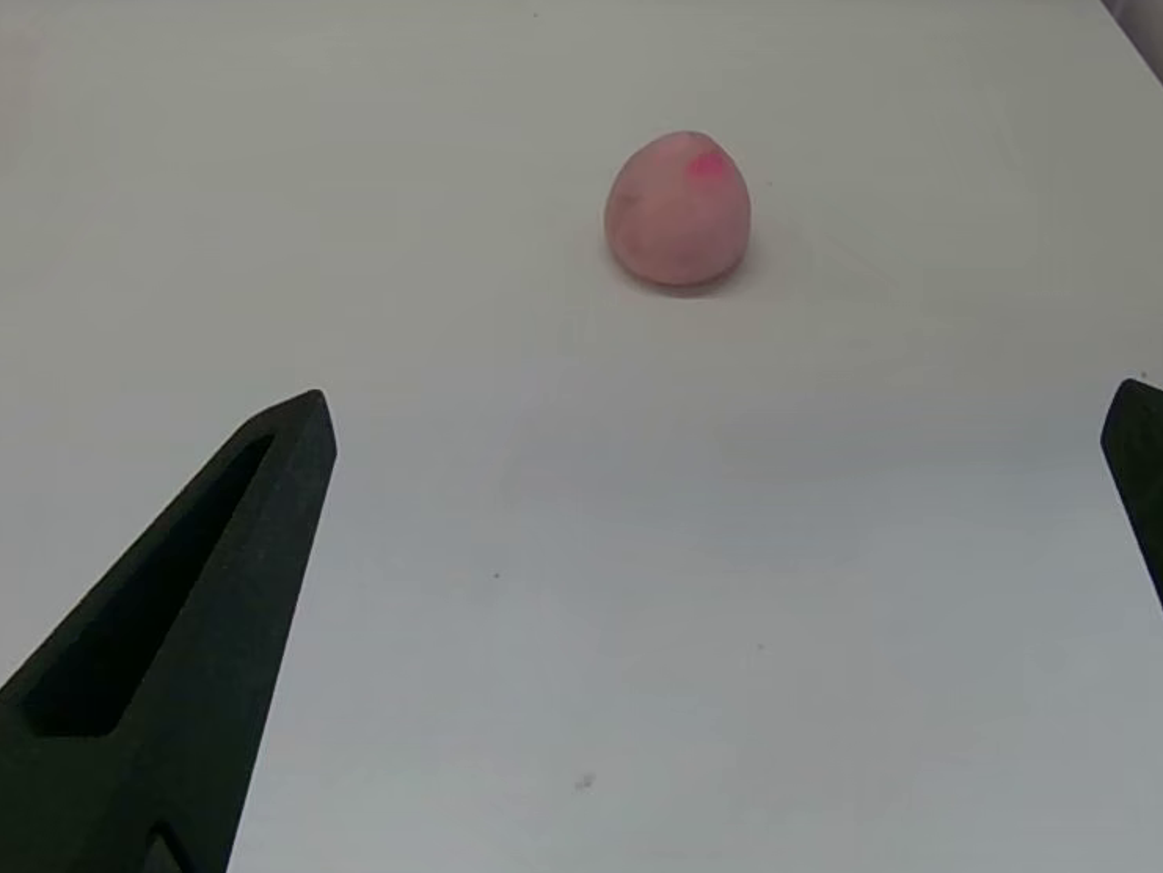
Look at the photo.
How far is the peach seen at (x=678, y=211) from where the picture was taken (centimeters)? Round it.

It's roughly 39 cm from the lens.

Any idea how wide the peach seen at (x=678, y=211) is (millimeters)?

About 58 mm.

